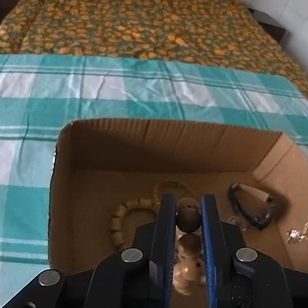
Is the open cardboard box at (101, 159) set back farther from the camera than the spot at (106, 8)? no
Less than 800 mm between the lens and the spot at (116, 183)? yes
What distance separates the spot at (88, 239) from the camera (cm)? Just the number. 28.0
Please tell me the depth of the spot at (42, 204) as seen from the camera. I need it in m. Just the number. 0.300
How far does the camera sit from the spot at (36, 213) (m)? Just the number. 0.291
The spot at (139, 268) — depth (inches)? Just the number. 3.1
